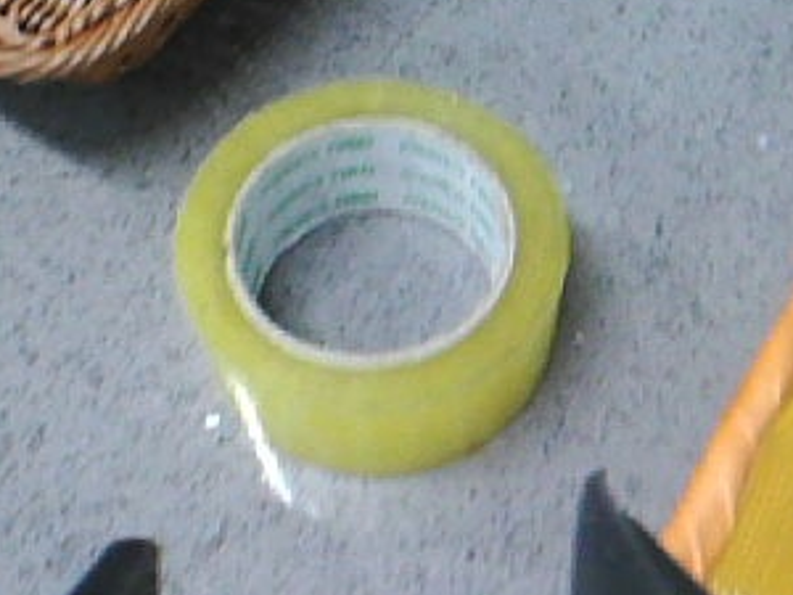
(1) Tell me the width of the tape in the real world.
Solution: 10.8cm.
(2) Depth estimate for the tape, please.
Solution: 39.4cm.
